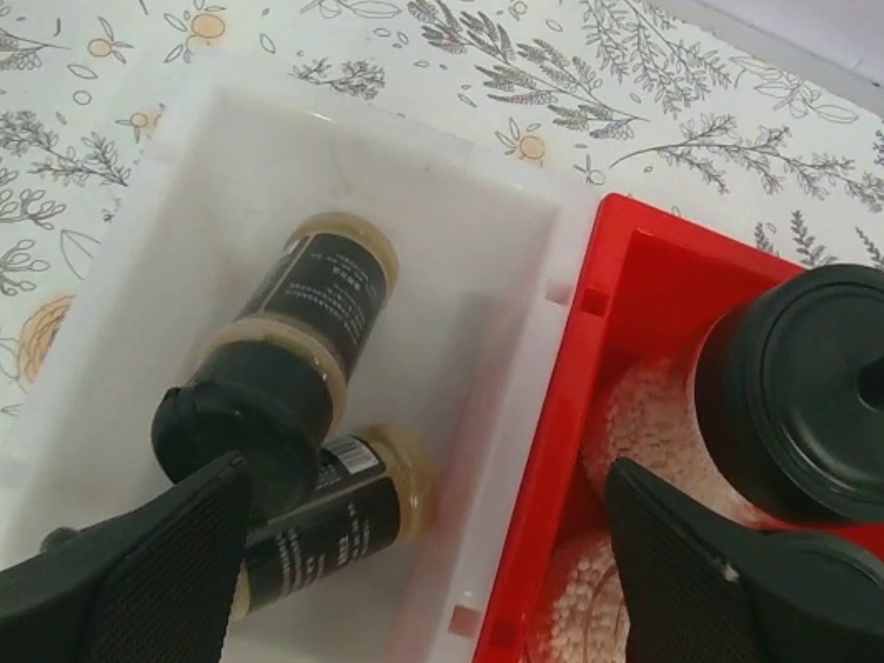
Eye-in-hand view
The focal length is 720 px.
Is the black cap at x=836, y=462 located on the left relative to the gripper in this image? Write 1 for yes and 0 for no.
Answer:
0
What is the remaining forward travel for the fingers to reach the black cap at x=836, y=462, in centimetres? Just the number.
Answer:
0.5
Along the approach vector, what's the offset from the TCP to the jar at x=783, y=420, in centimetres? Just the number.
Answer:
1.3
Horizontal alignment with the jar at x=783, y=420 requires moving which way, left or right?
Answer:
right
